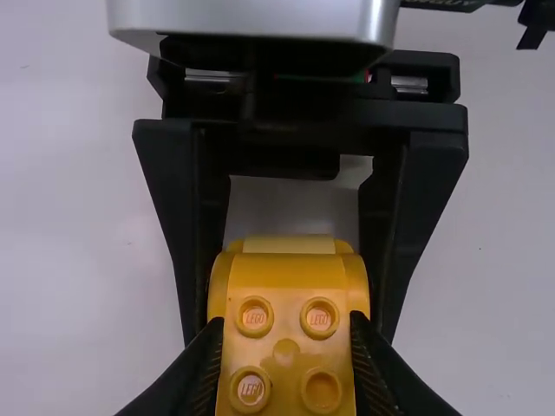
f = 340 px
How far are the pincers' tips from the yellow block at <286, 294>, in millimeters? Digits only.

15

